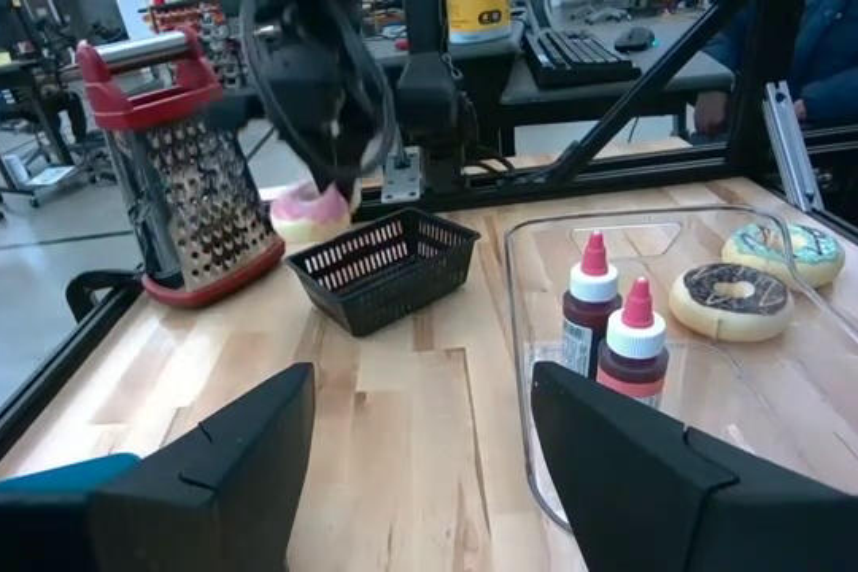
how far ahead of the gripper tips is the donut seen at x=730, y=302 along its axis
A rough figure will do.
~26 cm
Is the white label seen at x=577, y=334 still farther away than 9 cm along the line the tool tip is pointing?
yes
Does the end effector need a leftward or rightward shift to align with the white label seen at x=577, y=334?
right
Am I, at my fingertips, closer than 30 cm to the bottle seen at x=631, y=351?
yes
What about the basket seen at x=415, y=243, within 77 cm of the jaw tips?
yes
Must the jaws be moved left so they line up with the donut seen at x=730, y=302?
no
